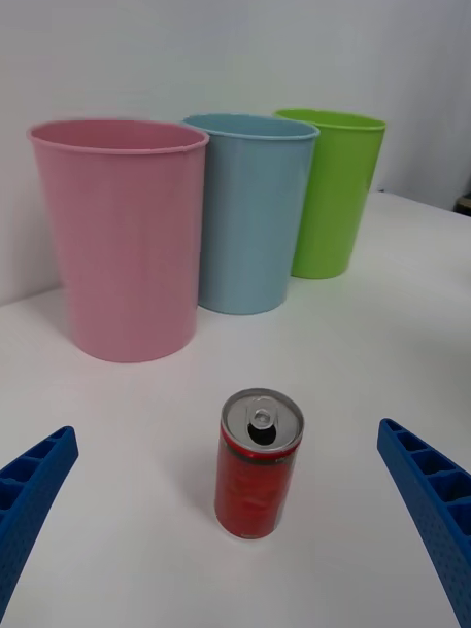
> Using depth, how far is the can at column 256, row 467 from the point at column 186, row 383? (Unit: cm)
19.4
> Using depth, how far is the point at column 275, row 284 from the point at column 457, row 313? (Unit: cm)
26.6
> Using depth, how far is the point at column 334, row 288 from the point at column 8, row 409? (Unit: cm)
45.5
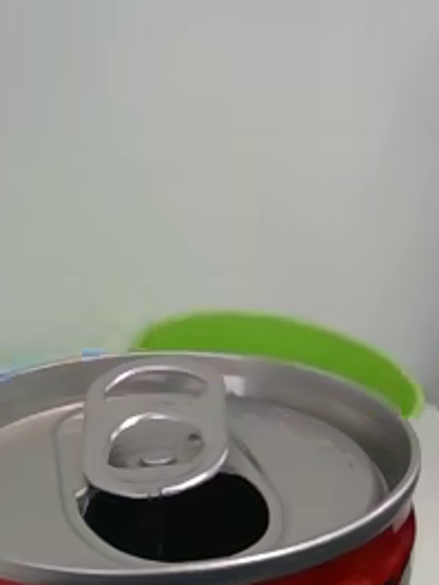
> Using depth, how far is the point at column 422, row 430 from the point at column 83, row 280? (Unit: cm)
51.0
> Using depth, how far is the point at column 191, row 255 from the point at column 258, row 60? (Unit: cm)
13.8
> Using depth, how far is the point at column 249, row 269 from the point at column 165, row 260? (Unit: cm)
9.9
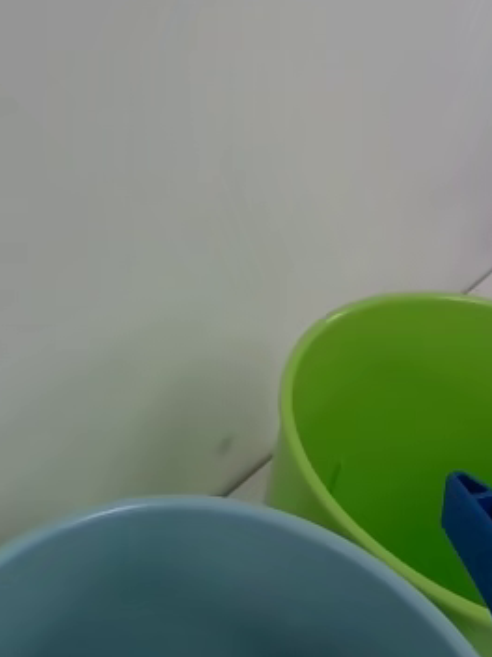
> Using depth, how far is the white wall at column 103, row 30 from the green bin at column 459, row 439? (Unit: cm)
25.8
> Using depth, how far is the point at column 38, row 349 from the point at column 69, row 168? (Unit: cm)
7.8
> Using depth, how far is the point at column 464, row 69 from the point at column 68, row 12? (Unit: cm)
32.2
